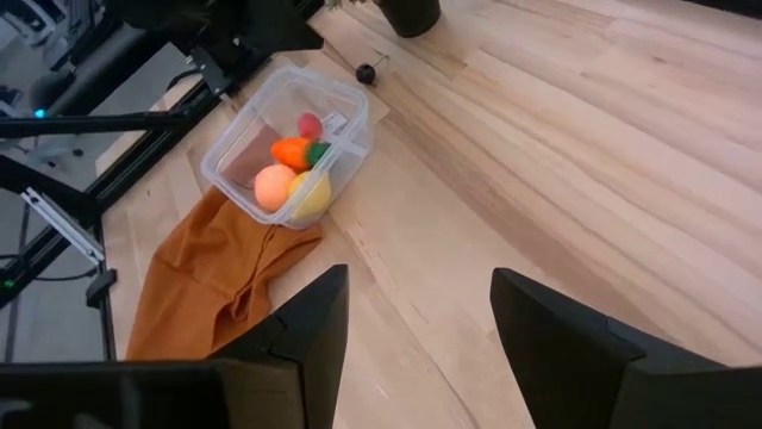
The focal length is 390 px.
The sideways direction that takes the gripper away from the yellow lemon seen at (310, 191) is right.
From the orange ball seen at (275, 185), the jaws are off to the right as seen in the photo.
Compared with the carrot seen at (294, 151), the jaws are further to the right in the image.
